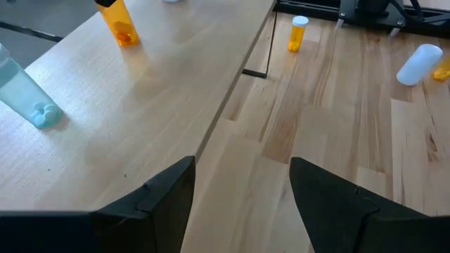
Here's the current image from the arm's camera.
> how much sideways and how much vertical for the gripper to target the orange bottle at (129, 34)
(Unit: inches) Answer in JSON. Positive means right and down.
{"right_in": -4.3, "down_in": -2.6}
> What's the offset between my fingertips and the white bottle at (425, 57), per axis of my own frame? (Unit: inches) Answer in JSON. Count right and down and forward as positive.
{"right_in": 11.4, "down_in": -1.6, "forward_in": 10.3}
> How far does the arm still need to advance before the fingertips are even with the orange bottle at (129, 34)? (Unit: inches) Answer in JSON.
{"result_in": 5.8}
